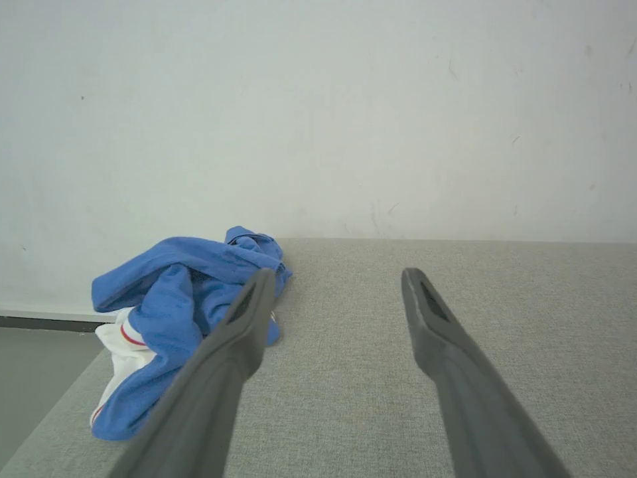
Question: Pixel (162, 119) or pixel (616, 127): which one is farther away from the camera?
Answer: Pixel (162, 119).

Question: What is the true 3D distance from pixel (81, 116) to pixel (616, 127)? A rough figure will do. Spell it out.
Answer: Ninety-three centimetres.

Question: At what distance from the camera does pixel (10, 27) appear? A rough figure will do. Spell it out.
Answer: Fifty-seven centimetres.

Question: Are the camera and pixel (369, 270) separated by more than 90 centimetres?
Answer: No.

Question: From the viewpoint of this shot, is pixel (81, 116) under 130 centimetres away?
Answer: Yes.

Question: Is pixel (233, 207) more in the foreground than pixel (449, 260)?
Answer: No.

